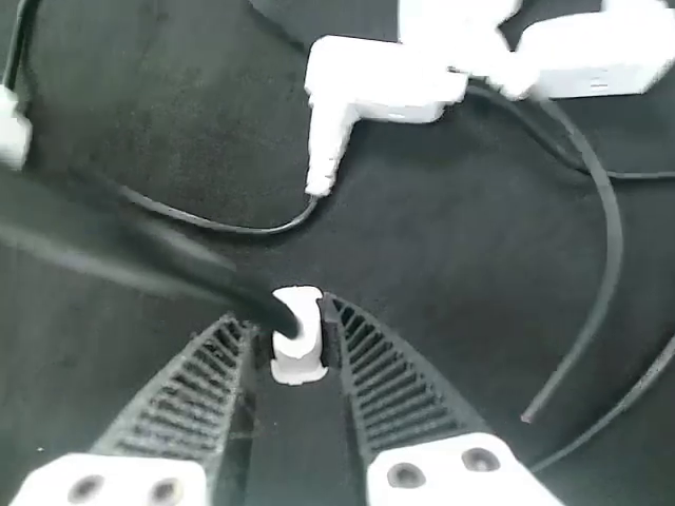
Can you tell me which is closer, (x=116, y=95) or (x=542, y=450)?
(x=542, y=450)

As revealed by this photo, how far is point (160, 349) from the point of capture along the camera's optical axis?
0.190m

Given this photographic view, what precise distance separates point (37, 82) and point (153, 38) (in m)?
0.058

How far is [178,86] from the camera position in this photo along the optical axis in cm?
21.5

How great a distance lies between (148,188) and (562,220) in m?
0.169

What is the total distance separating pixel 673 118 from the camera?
0.189 metres

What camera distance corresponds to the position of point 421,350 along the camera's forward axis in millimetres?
180

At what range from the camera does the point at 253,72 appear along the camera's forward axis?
213mm

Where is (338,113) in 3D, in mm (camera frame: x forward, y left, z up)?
(184, -2, 51)

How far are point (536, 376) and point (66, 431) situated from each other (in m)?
0.179

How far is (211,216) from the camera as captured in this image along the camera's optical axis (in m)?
0.200

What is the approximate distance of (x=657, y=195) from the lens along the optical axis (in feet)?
0.602

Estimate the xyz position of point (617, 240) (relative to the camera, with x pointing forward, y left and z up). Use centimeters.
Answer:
(18.1, -10.7, 0.1)

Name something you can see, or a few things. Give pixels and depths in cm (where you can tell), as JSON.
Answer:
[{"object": "small plug", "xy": [300, 353], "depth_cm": 11.7}, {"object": "thick black lead", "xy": [126, 257]}]

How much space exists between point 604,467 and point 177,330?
163 mm

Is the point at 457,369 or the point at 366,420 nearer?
the point at 366,420

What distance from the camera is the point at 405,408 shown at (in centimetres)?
9.0

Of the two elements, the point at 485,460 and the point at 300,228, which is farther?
the point at 300,228
